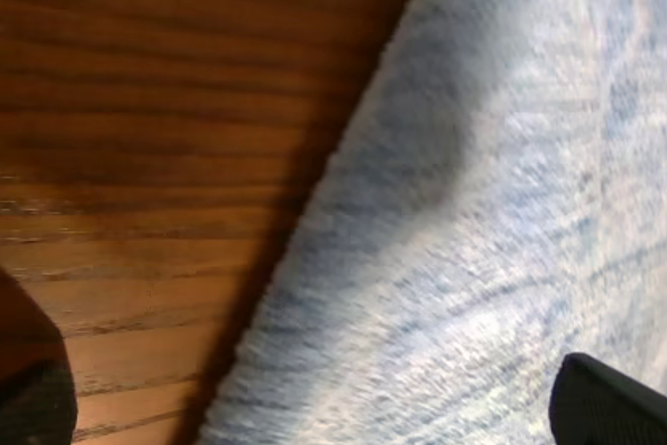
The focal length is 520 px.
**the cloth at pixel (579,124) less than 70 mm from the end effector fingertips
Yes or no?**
No

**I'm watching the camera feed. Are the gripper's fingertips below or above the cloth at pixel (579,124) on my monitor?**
Below

